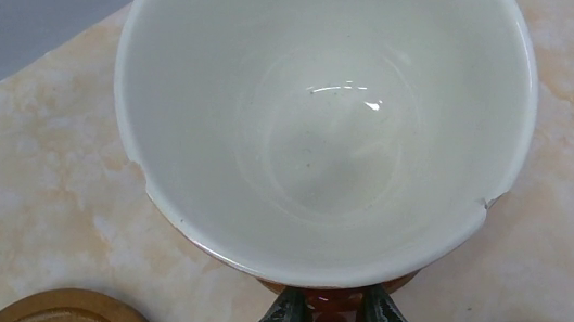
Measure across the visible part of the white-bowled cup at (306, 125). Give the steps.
True size ≈ 10.7 cm
Endpoints: (118, 125), (533, 125)
Size in the image = 533 - 118 = 415 px
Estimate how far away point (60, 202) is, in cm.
25.2
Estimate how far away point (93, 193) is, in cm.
25.2
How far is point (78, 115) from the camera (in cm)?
27.3
